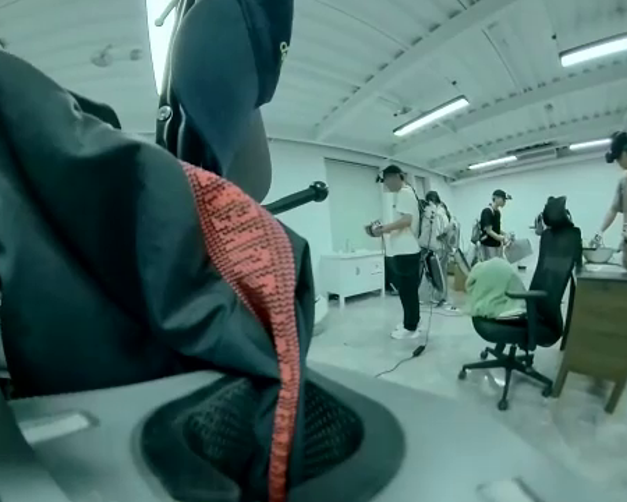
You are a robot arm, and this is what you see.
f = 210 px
> distance camera the spot at (418, 87)
Answer in a sentence.
The spot at (418, 87) appears at a camera distance of 7.2 feet.
> Between the spot at (460, 340) and the spot at (422, 165), how much farther out is the latter? Answer in a sentence.
Along the optical axis, the spot at (422, 165) is offset behind the spot at (460, 340) by 8.5 feet.
> depth of the spot at (358, 246)
Answer in a sentence.
In camera coordinates, the spot at (358, 246) has a depth of 12.3 feet.
> Distance of the spot at (131, 124) from the lens? Answer in a sentence.
Along the camera's viewing axis, the spot at (131, 124) is 6.1 feet out.
